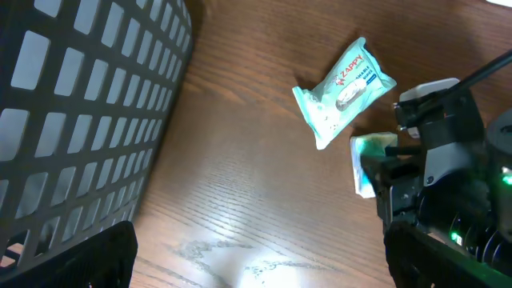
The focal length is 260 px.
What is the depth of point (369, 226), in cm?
34.0
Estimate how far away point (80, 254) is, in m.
0.072
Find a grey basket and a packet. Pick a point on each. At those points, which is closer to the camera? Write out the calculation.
Grey basket: at (94, 53), depth: about 15.7 cm
Packet: at (356, 83), depth: about 29.7 cm
Comparison: 15.7 < 29.7
Closer to the camera: grey basket
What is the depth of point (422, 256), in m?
0.071
